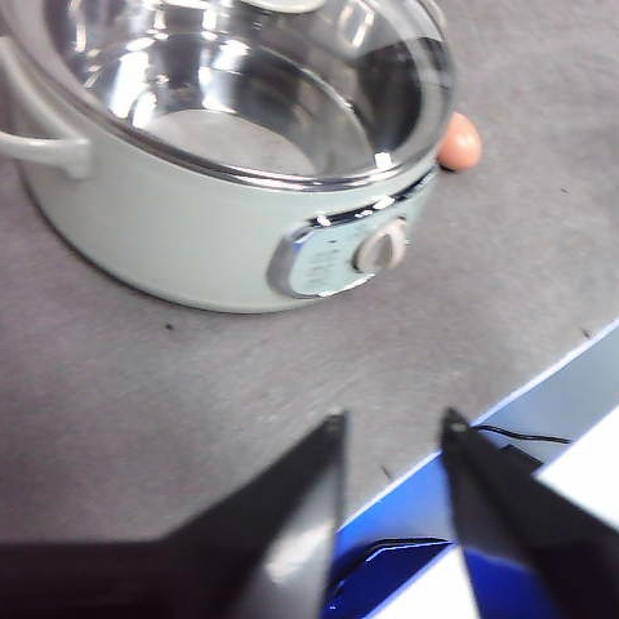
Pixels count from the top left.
Q1. Should the gripper move to the right or to the left in order to pull away from the egg?
A1. left

Q2. So in this shot, is the egg right or left of the lid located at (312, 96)?
A2. right

Q3. in the photo, which way should the gripper shift sideways to get out of the way of the pot located at (228, 151)?
A3. right

